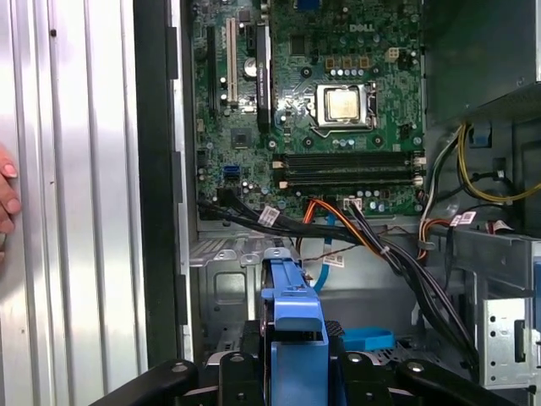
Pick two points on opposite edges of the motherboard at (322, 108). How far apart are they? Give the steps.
Real size ≈ 24.3 cm
Edge pixels: (196, 108), (421, 108)
Size in the image = 421 - 196 = 225 px
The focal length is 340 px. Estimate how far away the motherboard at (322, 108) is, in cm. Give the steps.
Depth = focal length * real size / size in the image = 340 * 24.3 / 225 = 36.7 cm
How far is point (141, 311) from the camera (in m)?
0.378
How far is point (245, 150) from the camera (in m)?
0.357
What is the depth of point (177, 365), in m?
0.109
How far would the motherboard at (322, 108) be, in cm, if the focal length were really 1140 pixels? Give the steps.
Depth = focal length * real size / size in the image = 1140 * 24.3 / 225 = 123.1 cm
